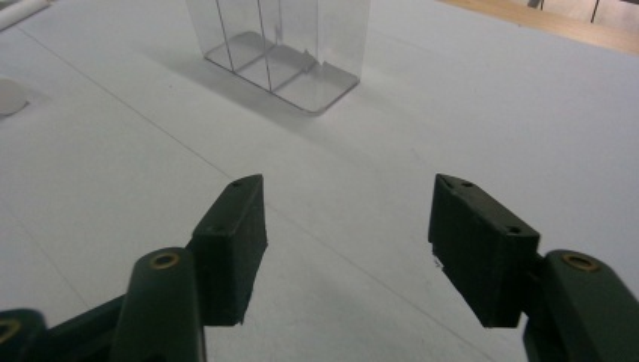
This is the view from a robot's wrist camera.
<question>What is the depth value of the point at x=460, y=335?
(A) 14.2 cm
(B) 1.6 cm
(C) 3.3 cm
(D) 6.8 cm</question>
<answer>A</answer>
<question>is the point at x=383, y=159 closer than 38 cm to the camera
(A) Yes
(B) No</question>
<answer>A</answer>
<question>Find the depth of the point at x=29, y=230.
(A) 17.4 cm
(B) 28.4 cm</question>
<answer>A</answer>
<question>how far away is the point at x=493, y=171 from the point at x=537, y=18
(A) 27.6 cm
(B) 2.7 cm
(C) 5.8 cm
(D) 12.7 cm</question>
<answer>A</answer>
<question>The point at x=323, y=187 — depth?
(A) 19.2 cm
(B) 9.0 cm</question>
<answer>A</answer>
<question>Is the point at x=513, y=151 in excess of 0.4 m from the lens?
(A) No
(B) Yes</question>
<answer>A</answer>
